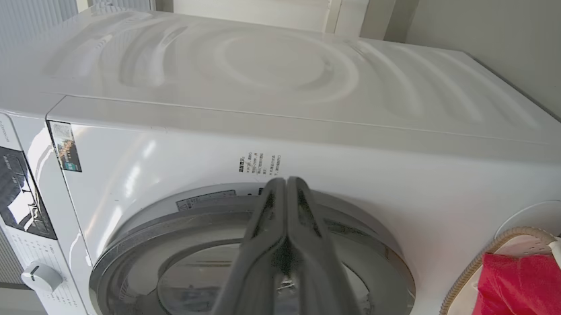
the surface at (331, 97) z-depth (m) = 0.49
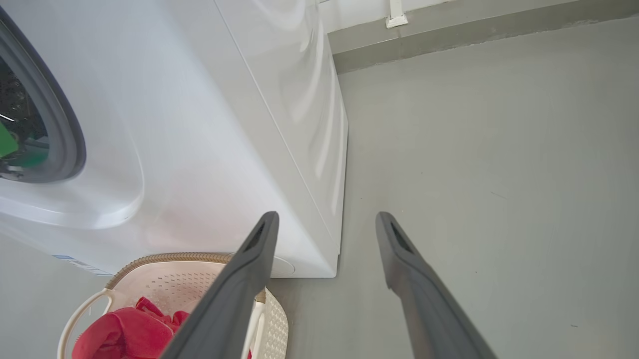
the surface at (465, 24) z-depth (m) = 0.80
